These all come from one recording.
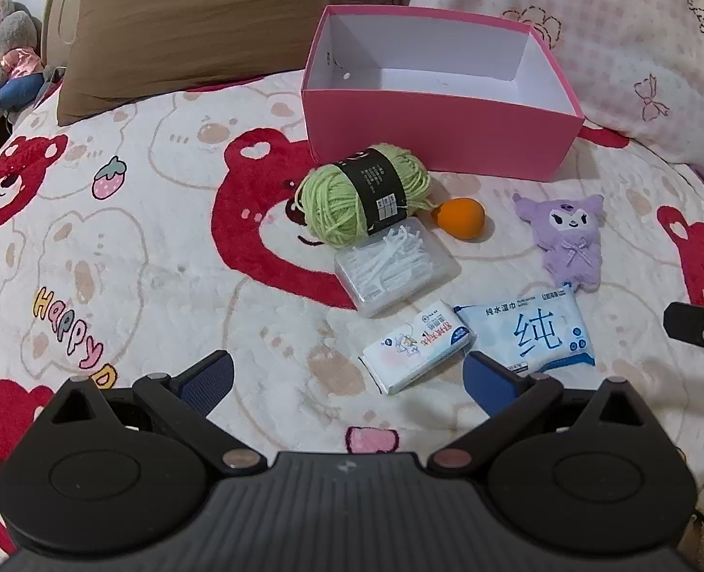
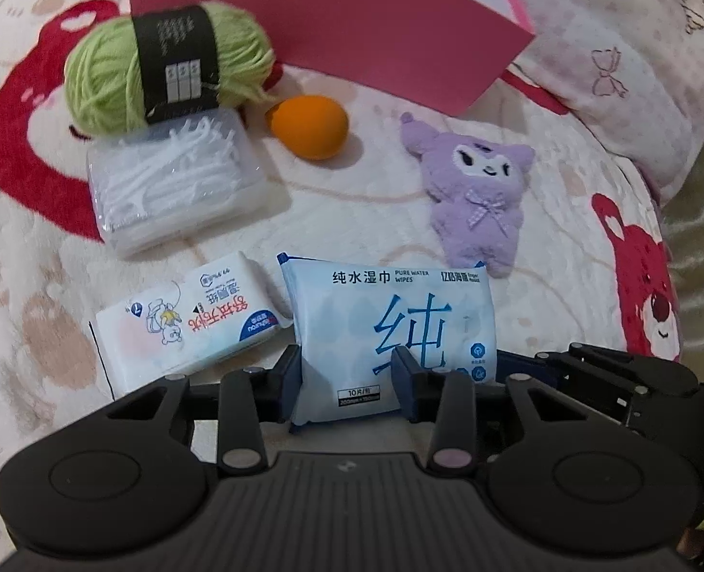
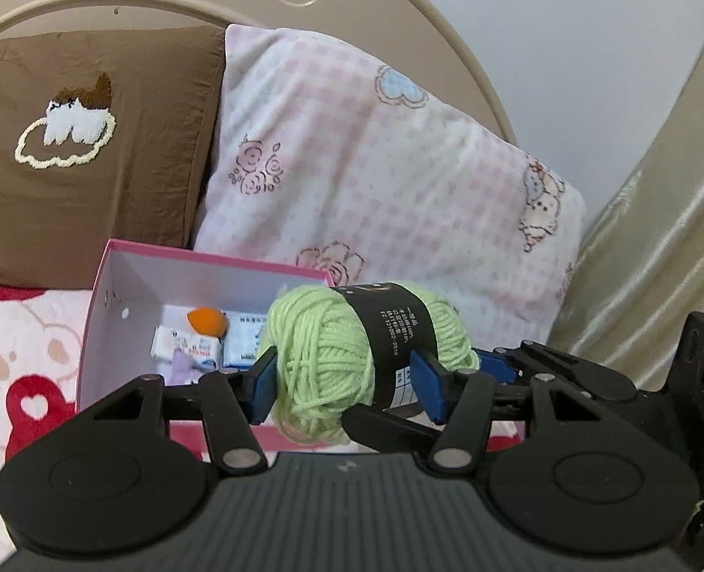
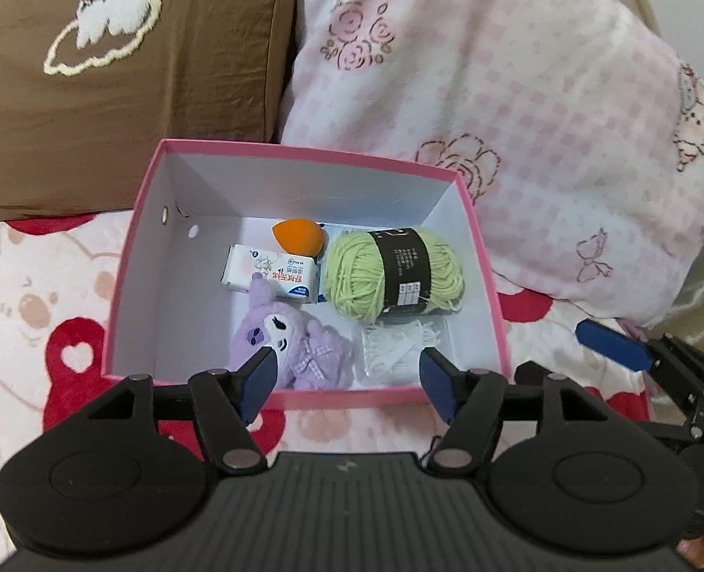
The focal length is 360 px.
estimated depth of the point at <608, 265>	37.5 centimeters.
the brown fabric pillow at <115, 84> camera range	24.6 centimeters.
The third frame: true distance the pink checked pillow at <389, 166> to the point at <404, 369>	34.7 centimeters.
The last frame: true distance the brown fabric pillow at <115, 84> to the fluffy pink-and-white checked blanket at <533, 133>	42.2 centimeters.
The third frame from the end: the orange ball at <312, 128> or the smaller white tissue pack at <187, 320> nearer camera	The smaller white tissue pack.
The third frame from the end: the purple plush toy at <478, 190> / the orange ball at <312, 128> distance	11.0 centimeters.
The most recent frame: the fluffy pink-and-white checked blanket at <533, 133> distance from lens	31.4 centimeters.
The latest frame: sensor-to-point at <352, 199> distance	36.1 centimeters.
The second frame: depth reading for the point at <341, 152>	22.6 centimeters.
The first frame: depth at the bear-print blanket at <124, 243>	35.1 centimeters.
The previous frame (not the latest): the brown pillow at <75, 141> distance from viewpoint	30.7 centimeters.
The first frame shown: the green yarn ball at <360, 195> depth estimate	29.3 centimeters.
